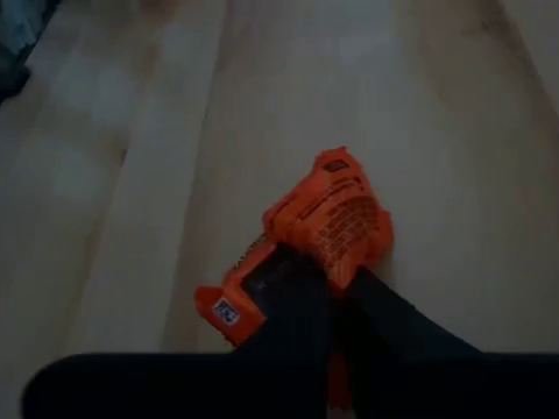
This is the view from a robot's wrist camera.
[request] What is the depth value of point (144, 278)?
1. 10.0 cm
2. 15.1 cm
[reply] 2. 15.1 cm
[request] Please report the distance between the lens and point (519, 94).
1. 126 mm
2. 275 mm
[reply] 1. 126 mm
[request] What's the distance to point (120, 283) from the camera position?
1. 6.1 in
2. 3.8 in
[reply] 1. 6.1 in
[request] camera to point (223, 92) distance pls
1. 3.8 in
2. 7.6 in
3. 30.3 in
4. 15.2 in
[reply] 2. 7.6 in
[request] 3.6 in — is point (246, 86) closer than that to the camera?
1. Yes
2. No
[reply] 2. No
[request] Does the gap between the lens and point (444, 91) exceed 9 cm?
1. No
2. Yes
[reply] 2. Yes
